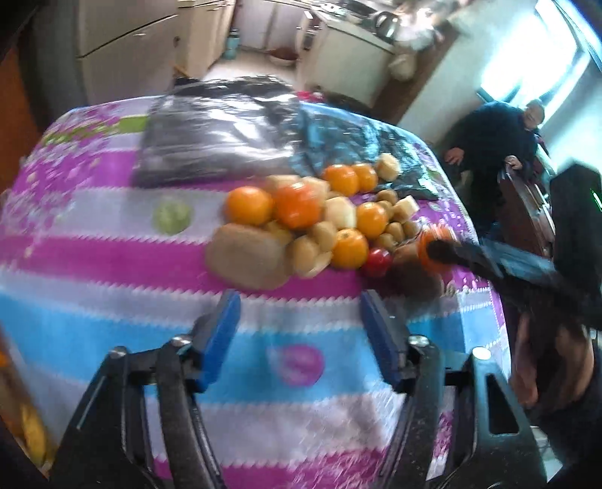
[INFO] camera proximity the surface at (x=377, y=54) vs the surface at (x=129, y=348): The surface at (x=129, y=348)
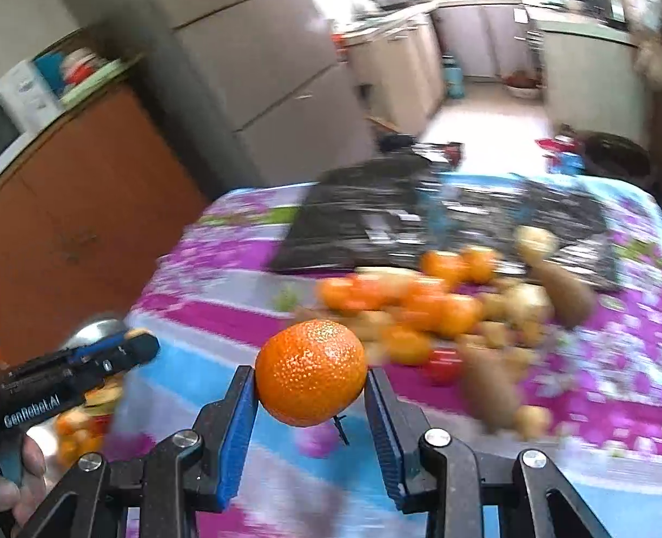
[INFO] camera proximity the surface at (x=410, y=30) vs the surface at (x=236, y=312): The surface at (x=236, y=312)
